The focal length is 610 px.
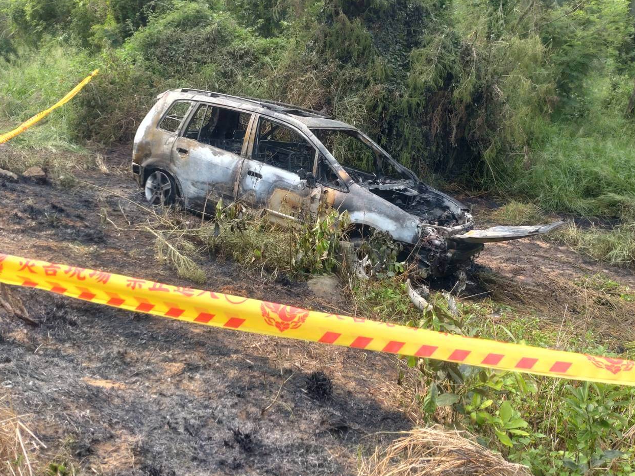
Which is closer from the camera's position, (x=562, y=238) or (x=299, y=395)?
(x=299, y=395)

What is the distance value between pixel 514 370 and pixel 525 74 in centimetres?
953

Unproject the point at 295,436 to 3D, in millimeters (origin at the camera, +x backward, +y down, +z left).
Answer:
(-3348, 1077, 118)

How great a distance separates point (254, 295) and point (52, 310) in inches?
63.4

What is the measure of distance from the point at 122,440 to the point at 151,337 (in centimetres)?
121

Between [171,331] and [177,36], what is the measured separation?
9.74 meters

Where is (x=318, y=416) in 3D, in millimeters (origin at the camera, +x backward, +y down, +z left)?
(-3570, 1028, -7)

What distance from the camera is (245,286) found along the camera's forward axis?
17.4 feet

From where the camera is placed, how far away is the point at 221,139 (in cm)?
743

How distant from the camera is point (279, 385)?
3.81 m

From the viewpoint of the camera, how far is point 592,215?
417 inches

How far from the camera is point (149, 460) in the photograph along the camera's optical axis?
2.90 m

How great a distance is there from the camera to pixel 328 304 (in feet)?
17.3

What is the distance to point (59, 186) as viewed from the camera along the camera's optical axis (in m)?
8.09

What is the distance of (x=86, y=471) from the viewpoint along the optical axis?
8.88ft

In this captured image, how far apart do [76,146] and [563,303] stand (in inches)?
323

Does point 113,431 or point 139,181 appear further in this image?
point 139,181

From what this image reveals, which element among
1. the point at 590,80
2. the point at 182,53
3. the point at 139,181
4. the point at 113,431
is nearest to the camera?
the point at 113,431

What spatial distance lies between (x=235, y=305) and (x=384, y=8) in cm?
864

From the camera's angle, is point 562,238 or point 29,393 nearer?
point 29,393

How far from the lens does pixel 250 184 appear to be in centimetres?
649

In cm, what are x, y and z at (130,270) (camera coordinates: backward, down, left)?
(-521, 28, 159)

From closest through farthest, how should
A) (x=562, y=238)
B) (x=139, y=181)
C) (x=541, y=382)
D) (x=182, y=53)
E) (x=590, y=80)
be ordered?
(x=541, y=382)
(x=139, y=181)
(x=562, y=238)
(x=182, y=53)
(x=590, y=80)
